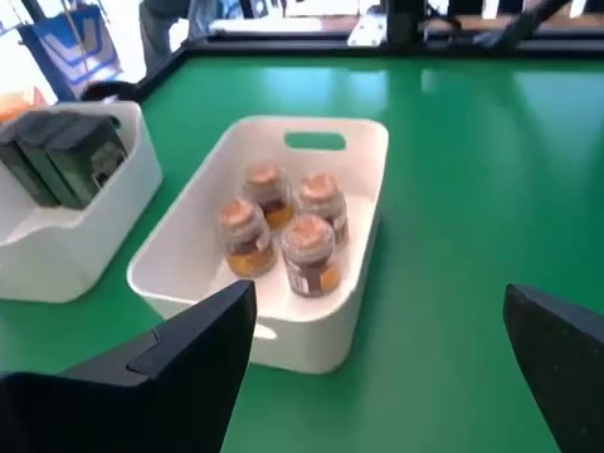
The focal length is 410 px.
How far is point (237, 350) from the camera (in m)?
0.091
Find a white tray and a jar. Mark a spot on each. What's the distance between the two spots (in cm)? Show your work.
White tray: at (180, 272), depth ≈ 29.8 cm
Jar: at (308, 237), depth ≈ 28.4 cm
Offset across the image ≈ 9.9 cm
Depth offset = 29.8 − 28.4 = 1.4 cm
Total distance = √(offset across the image² + depth offset²) = √(9.9² + 1.4²) = 10.0 cm
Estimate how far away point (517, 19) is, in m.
0.547
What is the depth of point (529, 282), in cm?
31.2
